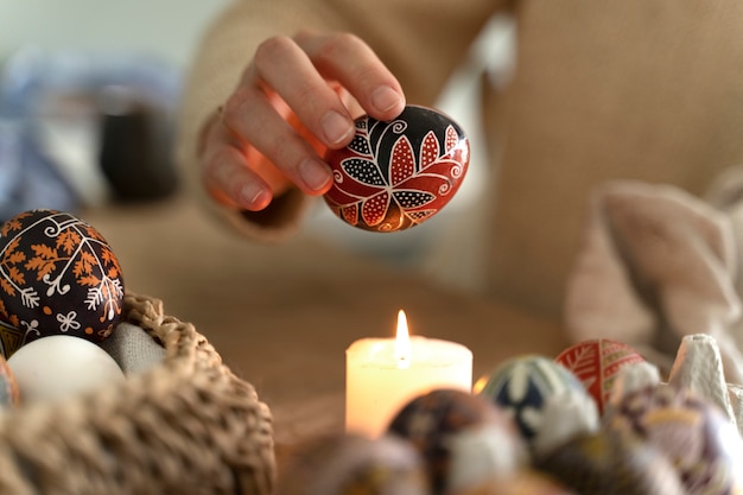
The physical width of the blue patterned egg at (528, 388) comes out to 3.7 cm.
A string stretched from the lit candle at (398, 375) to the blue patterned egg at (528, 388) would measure 9.9 cm.
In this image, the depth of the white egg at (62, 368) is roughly 53.7 cm.
